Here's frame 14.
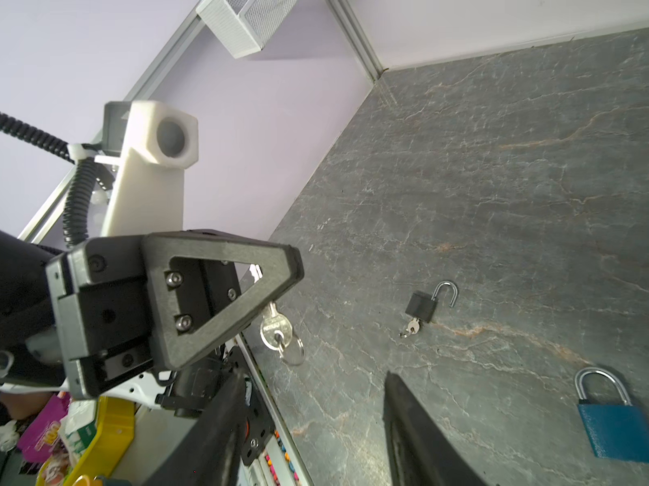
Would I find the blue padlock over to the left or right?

right

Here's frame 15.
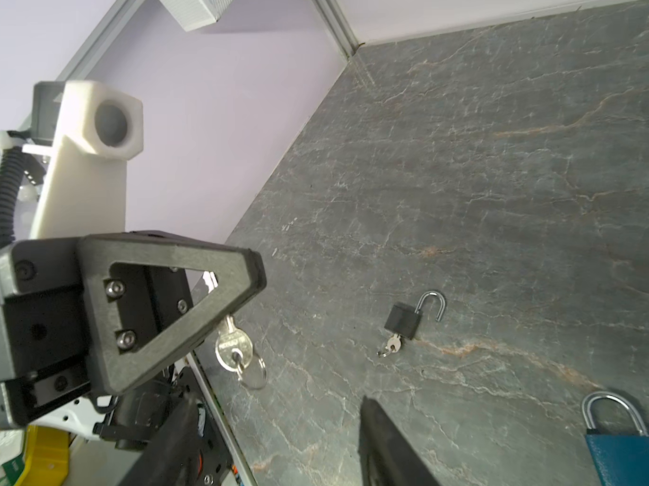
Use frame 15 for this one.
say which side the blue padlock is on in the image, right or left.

right

